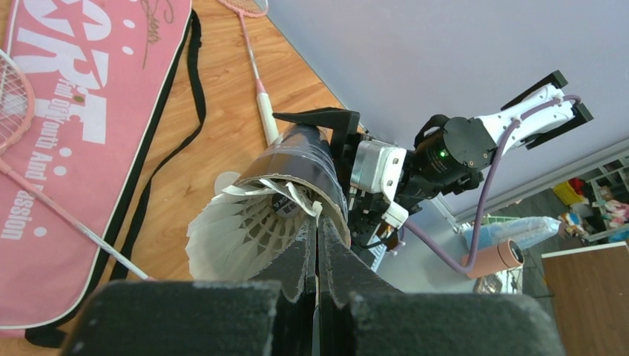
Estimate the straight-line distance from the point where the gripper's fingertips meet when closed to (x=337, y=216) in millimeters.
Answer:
17

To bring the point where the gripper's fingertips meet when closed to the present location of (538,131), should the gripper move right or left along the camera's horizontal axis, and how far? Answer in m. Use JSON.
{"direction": "right", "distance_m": 0.327}

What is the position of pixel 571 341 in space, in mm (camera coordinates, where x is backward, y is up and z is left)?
(-2771, -1404, -2196)

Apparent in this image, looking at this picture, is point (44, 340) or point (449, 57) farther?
point (449, 57)

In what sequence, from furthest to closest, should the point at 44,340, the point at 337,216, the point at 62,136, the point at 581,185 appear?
the point at 581,185, the point at 62,136, the point at 44,340, the point at 337,216

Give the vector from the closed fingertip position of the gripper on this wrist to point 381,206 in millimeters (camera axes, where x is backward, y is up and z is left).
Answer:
(-133, -5, -55)

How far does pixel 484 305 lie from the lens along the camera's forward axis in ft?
0.11

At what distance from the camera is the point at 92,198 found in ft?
1.26

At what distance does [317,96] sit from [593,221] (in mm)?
5529

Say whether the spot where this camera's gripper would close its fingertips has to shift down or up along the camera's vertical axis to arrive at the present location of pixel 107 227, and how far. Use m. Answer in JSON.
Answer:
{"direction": "down", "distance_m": 0.038}

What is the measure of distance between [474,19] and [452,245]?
1.820 ft

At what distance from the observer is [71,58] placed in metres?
0.45

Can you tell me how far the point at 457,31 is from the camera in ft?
2.37

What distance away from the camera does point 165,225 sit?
0.44 m

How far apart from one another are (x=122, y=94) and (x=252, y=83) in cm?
26.8

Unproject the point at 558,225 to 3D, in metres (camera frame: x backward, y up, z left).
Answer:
(-0.781, -0.110, -0.587)

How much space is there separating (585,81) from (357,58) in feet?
1.66

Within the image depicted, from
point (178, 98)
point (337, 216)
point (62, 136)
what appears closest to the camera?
point (337, 216)

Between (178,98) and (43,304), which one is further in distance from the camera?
(178,98)

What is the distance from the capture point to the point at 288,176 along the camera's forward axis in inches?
5.97

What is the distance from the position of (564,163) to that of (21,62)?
3.336 feet

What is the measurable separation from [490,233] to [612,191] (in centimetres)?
572.3

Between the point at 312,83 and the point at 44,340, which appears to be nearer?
the point at 44,340

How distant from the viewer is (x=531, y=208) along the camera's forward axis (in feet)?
12.90

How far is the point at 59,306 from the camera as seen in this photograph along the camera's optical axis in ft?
1.04

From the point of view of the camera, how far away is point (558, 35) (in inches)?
25.23

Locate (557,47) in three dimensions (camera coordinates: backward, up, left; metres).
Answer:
(-0.651, 0.274, -0.487)
